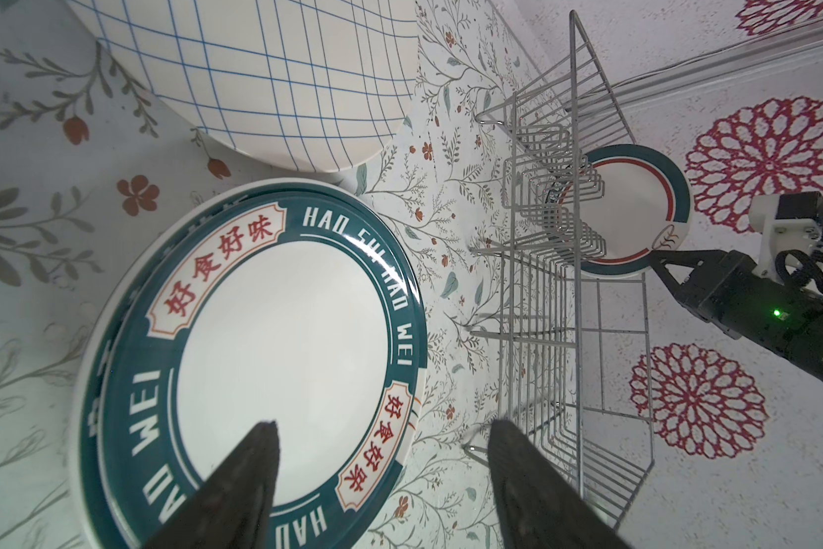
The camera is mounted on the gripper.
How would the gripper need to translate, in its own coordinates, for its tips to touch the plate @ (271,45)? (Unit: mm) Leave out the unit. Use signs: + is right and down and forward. -69, -99, 164
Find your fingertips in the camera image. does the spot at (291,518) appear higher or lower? lower
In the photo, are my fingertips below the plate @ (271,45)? yes
